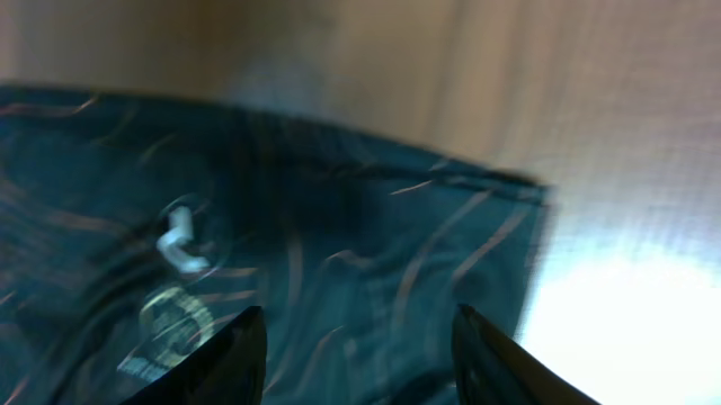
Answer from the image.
Which object has the greater depth, the spot at pixel (56, 317) or the spot at pixel (389, 110)? Answer in a sentence.
Answer:
It would be the spot at pixel (56, 317).
The spot at pixel (250, 341) or the spot at pixel (236, 37), farther from camera? Tell me briefly.
Answer:
Probably the spot at pixel (236, 37).
Which would the camera see as farther away: the spot at pixel (585, 250) or the spot at pixel (245, 180)? Answer in a sentence.
Answer:
That's the spot at pixel (245, 180).
What's the straight distance from the spot at pixel (170, 322) over to the spot at pixel (56, 317)? Tell me briefly.
Answer:
Roughly 8.0 centimetres.
If I drew a straight line from the spot at pixel (245, 180) to the spot at pixel (236, 37), how long would it be? Tell me briefly.
Answer:
About 6.7 centimetres, straight-line.
How far is the spot at pixel (170, 322) from where the picture was taken? Tell me briefly.
Answer:
Close to 19.6 centimetres.
